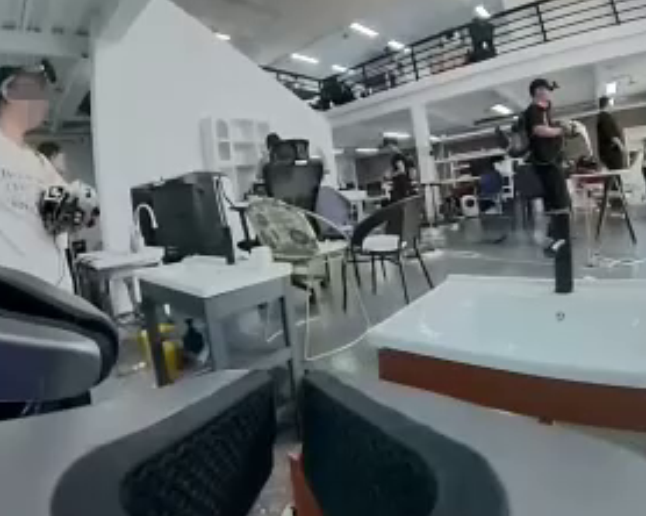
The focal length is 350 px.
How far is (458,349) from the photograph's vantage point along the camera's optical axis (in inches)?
22.85

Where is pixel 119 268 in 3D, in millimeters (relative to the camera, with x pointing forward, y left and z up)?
(2150, 1352, -102)

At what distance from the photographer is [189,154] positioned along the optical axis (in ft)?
12.667

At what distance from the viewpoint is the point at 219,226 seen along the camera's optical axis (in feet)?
9.863

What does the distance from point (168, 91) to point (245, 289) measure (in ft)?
11.043

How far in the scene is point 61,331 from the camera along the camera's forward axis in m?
0.114

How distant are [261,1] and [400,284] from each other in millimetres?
7674

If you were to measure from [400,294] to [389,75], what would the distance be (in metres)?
5.958

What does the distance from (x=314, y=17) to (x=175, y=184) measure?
6.434 metres

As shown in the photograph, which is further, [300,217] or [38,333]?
[300,217]

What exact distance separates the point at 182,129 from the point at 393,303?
310.4 cm

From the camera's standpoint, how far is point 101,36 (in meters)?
2.314

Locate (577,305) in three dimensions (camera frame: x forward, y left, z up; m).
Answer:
(0.680, -0.539, -0.115)

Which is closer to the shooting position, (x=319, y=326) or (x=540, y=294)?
(x=540, y=294)

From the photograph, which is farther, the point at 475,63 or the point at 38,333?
the point at 475,63

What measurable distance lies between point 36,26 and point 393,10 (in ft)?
21.994

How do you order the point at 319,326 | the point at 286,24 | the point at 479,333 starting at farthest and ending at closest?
the point at 286,24, the point at 319,326, the point at 479,333

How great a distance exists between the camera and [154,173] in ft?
11.155

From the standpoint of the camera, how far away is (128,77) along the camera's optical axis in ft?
8.880

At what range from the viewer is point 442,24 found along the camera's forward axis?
6.044m

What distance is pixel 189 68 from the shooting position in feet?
12.344

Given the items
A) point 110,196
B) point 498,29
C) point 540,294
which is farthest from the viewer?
point 498,29

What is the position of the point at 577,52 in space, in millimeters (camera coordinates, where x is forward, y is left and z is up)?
(4425, -4169, 3091)
